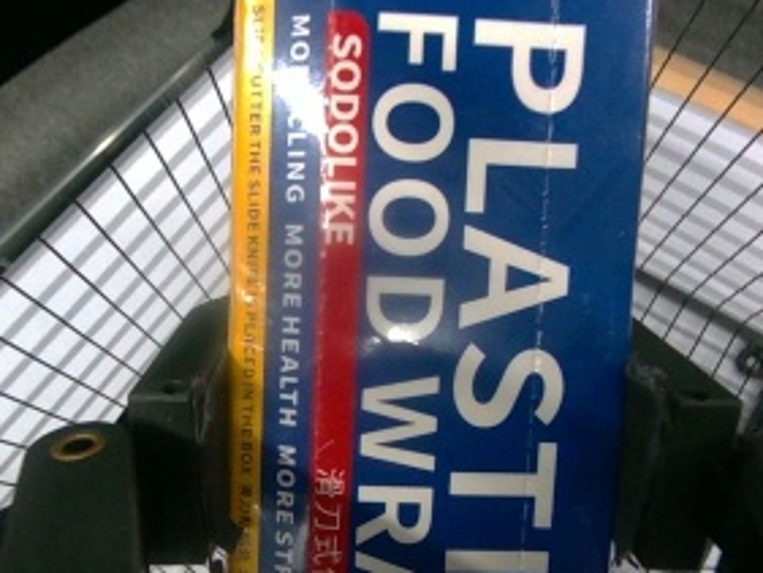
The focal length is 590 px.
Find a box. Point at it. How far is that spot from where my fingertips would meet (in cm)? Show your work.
Where the fingertips would meet: pixel (390, 346), depth: about 11.2 cm
Box: pixel (438, 128), depth: about 6.5 cm
Ahead = object depth - fingertip depth = 6.5 - 11.2 = -4.7 cm
Right of the fingertips: about 0.2 cm
Down from the fingertips: about -2.7 cm
Straight-line distance = sqrt(ahead^2 + right^2 + down^2) = sqrt((-4.7)^2 + 0.2^2 + (-2.7)^2) = 5.4 cm
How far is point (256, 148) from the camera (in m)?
0.066
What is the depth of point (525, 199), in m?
0.065
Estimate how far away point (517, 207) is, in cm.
6.5
